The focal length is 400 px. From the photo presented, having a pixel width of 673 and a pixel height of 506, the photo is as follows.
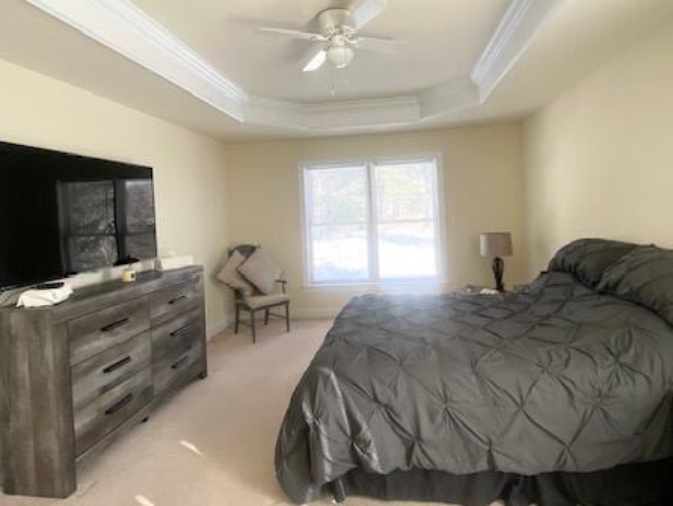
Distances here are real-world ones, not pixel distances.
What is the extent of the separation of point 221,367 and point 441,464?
100 inches

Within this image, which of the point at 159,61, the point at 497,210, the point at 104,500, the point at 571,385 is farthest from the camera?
the point at 497,210

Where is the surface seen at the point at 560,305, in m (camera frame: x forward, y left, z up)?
(2.41, -1.36, -0.31)

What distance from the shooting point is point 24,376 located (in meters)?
2.23

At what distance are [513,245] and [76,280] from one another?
14.7 ft

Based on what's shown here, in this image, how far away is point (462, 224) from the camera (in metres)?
4.99

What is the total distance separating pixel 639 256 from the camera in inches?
85.9

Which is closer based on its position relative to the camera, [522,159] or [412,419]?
[412,419]

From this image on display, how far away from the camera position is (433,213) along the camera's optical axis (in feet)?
16.8

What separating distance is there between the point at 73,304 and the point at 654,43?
3.63 meters

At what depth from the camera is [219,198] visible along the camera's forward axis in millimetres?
5141

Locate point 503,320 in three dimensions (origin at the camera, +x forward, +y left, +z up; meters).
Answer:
(2.35, -0.98, -0.38)

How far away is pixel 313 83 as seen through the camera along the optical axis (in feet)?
12.5

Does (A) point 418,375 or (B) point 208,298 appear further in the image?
(B) point 208,298

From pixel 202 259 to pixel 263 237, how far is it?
3.13 ft

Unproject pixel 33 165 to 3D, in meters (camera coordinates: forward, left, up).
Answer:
(2.39, 1.73, 0.52)

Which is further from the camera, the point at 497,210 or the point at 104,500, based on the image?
the point at 497,210

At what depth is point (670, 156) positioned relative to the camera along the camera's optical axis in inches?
85.3

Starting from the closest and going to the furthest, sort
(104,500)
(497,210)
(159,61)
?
(104,500)
(159,61)
(497,210)

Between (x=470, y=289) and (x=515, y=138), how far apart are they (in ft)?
6.71

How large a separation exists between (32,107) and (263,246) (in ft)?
10.3

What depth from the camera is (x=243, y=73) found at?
11.4ft

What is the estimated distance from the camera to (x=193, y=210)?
452 centimetres
